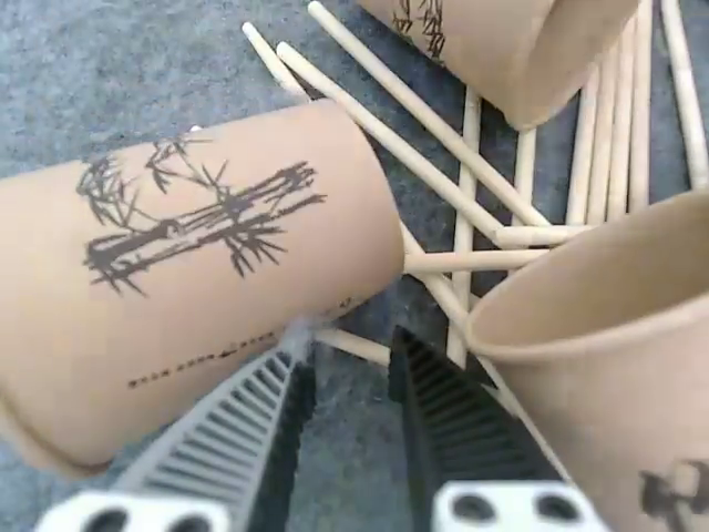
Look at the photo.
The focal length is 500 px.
Measured point to point, the surface at (442, 208) and the paper cups at (199, 277) are 3.6 inches apart.
The range from the camera to the paper cups at (199, 277) is 4.1 inches.
In camera coordinates, the surface at (442, 208) has a depth of 6.6 inches.
By my estimate, the surface at (209, 32) is 7.5 inches from the camera.
The camera sees the surface at (11, 115) at a depth of 7.2 inches.
